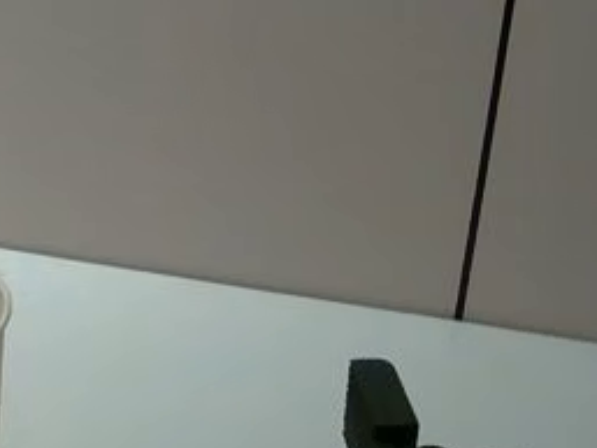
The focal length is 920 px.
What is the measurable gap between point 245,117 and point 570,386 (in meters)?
0.218

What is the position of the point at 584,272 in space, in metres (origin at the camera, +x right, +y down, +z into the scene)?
(0.149, 0.024, 0.527)

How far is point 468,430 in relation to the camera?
0.471 meters

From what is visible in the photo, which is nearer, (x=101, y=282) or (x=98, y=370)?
(x=98, y=370)

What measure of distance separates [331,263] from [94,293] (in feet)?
0.460

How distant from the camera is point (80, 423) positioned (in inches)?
17.39

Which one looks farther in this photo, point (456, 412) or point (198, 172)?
point (198, 172)

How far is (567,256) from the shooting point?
523 millimetres

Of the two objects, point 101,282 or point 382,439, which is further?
point 101,282

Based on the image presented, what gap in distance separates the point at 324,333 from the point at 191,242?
3.74 inches

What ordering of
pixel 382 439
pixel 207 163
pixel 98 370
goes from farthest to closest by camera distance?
pixel 207 163 > pixel 98 370 > pixel 382 439

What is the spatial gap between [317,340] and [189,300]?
7.9cm

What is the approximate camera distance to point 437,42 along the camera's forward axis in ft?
1.569

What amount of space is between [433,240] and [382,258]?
3.1 centimetres

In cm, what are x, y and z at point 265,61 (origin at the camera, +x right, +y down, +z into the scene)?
(-1.8, -8.8, 49.5)

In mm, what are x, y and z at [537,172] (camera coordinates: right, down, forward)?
(122, -28, 504)

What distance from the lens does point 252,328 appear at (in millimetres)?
525

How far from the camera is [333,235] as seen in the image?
53.9 centimetres

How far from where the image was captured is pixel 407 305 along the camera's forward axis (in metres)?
0.553

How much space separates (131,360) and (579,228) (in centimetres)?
24.6

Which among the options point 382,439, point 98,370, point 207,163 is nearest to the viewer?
point 382,439

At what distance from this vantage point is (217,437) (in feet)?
1.462

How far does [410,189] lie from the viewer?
51.9 cm
